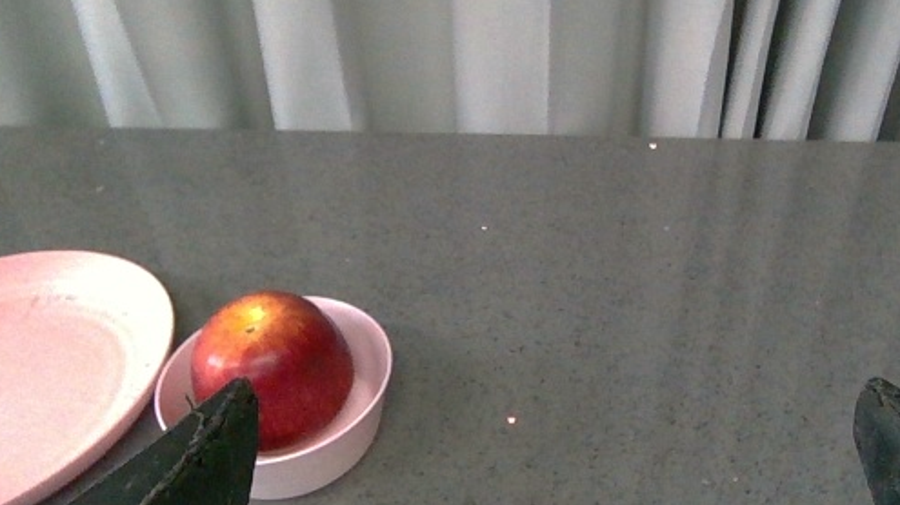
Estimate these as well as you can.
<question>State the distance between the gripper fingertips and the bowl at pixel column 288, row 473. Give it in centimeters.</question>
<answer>28.1 cm</answer>
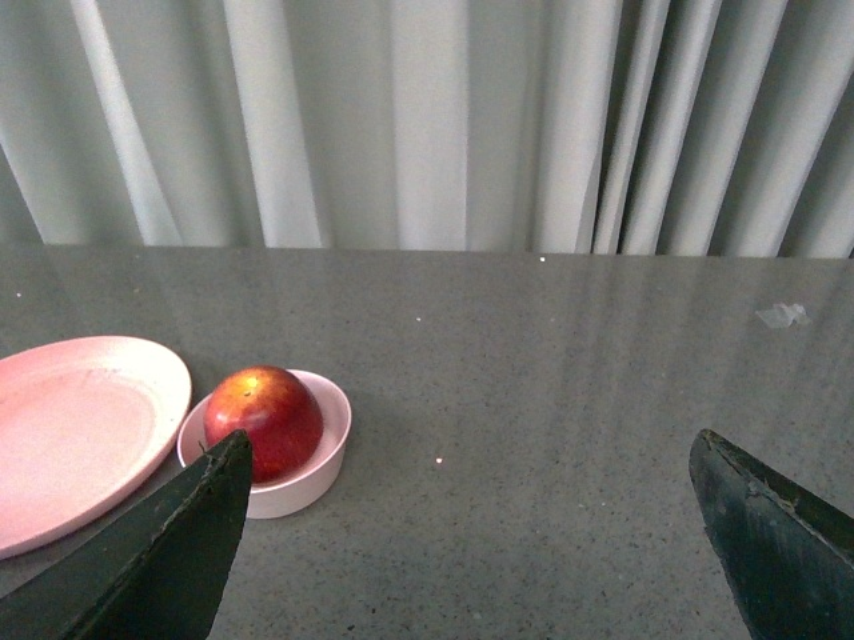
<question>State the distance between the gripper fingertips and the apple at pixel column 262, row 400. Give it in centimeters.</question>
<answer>27.0 cm</answer>
